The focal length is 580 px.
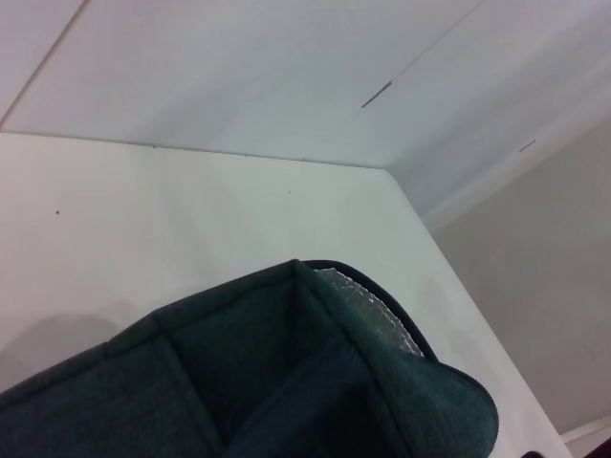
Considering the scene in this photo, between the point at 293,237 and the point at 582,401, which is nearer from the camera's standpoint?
the point at 293,237

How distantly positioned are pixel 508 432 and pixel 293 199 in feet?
1.273

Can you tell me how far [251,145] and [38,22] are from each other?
11.46 inches

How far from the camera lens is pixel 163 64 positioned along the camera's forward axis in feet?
1.393

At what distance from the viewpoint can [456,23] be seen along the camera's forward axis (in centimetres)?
58.1

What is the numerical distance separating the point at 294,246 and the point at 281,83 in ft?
0.540

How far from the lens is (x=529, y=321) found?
4.958 ft

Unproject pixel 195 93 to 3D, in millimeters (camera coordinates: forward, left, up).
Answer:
(476, 90, 111)

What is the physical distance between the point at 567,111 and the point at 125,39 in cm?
96.0

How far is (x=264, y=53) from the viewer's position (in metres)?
0.471

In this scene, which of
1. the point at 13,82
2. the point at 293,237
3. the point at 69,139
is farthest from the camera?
the point at 293,237

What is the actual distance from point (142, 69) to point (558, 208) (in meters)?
1.259

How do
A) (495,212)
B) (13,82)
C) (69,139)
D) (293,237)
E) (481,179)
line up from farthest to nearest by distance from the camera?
(495,212) > (481,179) > (293,237) > (69,139) > (13,82)

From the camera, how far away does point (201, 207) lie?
20.41 inches

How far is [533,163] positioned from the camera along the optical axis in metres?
1.398

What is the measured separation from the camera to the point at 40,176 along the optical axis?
40.7 cm

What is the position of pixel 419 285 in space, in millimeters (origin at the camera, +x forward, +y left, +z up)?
(771, -150, -75)

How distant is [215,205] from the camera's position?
536 millimetres

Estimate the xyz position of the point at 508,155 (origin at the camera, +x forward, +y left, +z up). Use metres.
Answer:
(1.203, -0.414, 0.151)

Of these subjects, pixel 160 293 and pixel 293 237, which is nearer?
pixel 160 293

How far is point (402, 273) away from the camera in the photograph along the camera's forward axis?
29.59 inches

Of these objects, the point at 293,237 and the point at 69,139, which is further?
the point at 293,237

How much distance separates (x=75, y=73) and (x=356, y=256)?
38.8 centimetres
